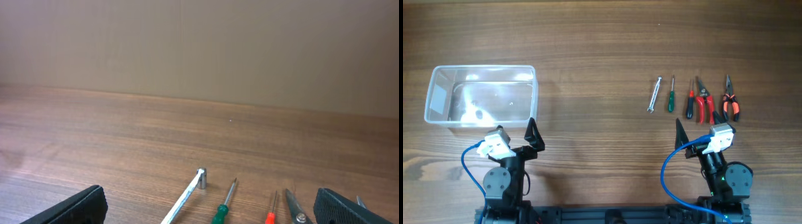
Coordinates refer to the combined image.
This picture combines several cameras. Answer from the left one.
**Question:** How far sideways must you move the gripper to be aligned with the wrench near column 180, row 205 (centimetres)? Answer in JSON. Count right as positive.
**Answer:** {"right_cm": -4.3}

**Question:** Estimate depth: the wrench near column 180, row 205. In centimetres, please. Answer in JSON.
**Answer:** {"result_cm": 29.9}

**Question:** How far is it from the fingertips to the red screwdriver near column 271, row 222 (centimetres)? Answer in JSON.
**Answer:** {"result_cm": 21.7}

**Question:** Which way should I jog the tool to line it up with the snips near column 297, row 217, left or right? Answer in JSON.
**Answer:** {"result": "right"}

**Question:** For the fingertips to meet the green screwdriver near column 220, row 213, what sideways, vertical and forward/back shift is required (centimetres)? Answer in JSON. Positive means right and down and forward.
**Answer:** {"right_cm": 1.3, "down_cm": 15.9, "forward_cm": 13.2}

